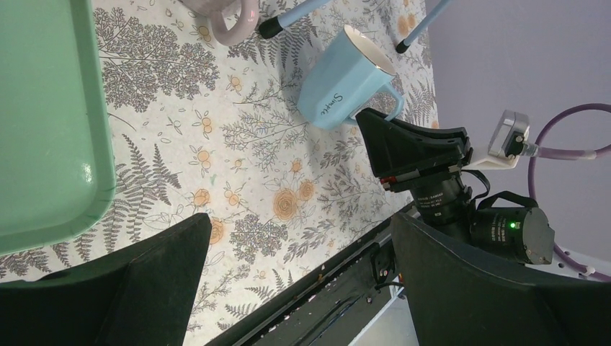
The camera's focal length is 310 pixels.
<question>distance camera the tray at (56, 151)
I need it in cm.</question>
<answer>24.1 centimetres</answer>
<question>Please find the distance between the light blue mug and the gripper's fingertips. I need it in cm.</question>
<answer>23.8 centimetres</answer>
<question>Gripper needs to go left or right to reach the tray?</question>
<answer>left</answer>
